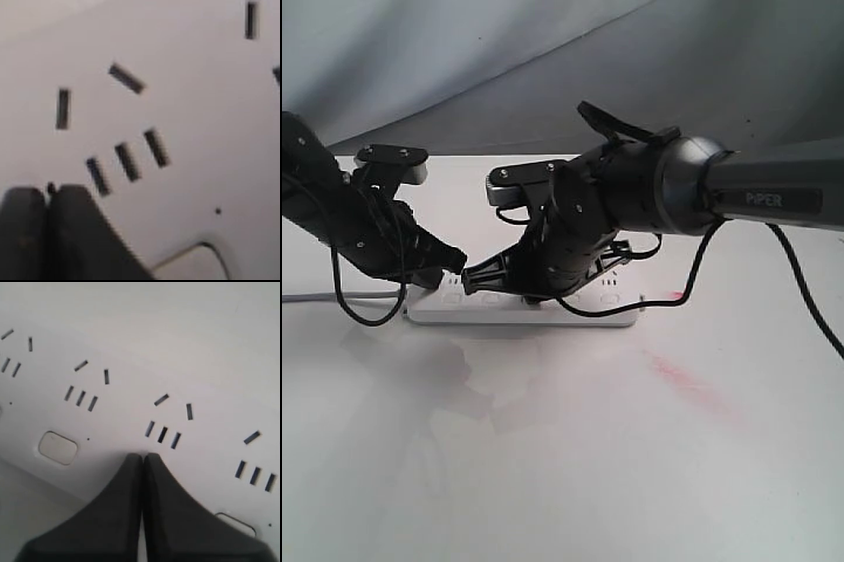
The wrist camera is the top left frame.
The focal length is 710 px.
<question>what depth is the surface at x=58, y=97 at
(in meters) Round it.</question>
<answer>Roughly 0.13 meters.</answer>
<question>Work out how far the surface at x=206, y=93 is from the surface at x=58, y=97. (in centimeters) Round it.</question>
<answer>Roughly 3 centimeters.</answer>
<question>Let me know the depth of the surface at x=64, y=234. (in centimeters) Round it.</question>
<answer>Roughly 10 centimeters.</answer>
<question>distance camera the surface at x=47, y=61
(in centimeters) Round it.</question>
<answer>Roughly 13 centimeters.</answer>
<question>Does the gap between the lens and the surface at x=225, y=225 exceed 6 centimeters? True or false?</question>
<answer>True.</answer>
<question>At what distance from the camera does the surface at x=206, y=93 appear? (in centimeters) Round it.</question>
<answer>Roughly 14 centimeters.</answer>
